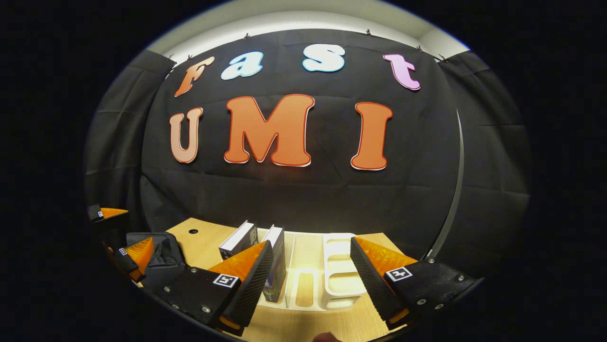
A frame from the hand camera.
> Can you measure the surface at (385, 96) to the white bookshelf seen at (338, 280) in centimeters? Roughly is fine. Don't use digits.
sixty-eight centimetres
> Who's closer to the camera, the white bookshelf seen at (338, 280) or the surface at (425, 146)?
the white bookshelf seen at (338, 280)
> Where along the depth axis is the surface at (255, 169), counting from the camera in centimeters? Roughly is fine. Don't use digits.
fifty-six centimetres
